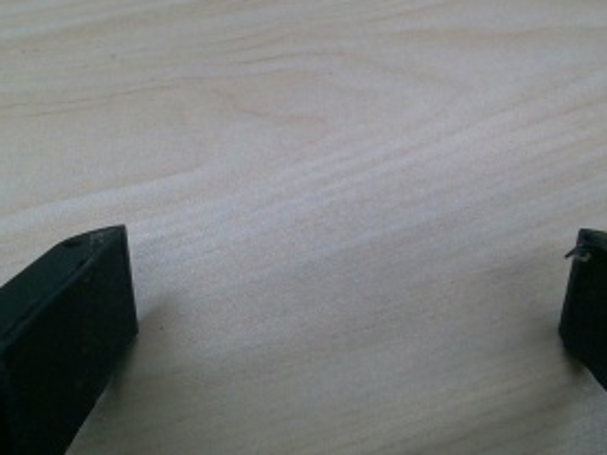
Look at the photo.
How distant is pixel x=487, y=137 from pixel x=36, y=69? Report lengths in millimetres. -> 125mm
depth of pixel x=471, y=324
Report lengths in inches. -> 3.9in
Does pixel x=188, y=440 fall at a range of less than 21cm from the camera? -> Yes
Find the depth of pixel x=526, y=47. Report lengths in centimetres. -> 13.5cm
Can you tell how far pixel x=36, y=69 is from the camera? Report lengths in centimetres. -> 13.5cm
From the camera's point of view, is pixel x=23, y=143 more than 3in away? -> Yes
